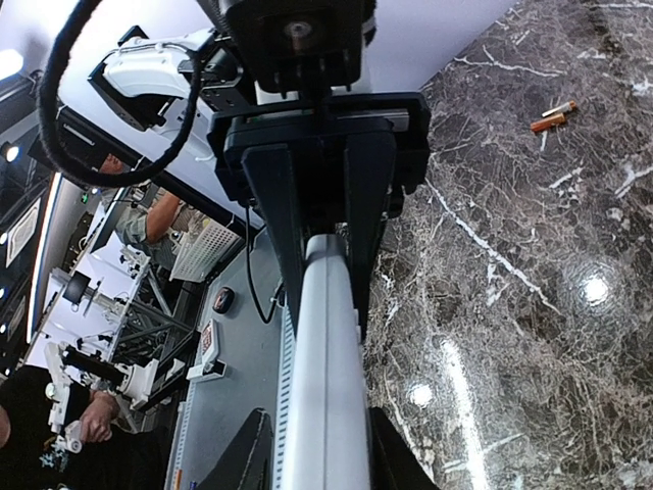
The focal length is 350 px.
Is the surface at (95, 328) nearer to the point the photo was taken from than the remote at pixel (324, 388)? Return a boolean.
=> false
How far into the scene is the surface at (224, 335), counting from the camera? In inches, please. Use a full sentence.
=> From the lens, the surface at (224, 335) is about 28.6 in away.
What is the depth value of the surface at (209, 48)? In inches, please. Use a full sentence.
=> In this image, the depth of the surface at (209, 48) is roughly 9.7 in.
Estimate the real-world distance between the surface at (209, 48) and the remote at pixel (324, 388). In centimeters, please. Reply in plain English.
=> Straight-line distance, the surface at (209, 48) to the remote at pixel (324, 388): 27.4 cm.
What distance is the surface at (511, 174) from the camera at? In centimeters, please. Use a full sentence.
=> In camera coordinates, the surface at (511, 174) has a depth of 33.7 cm.
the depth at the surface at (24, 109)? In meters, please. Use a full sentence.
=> Looking through the camera, the surface at (24, 109) is about 2.906 m away.
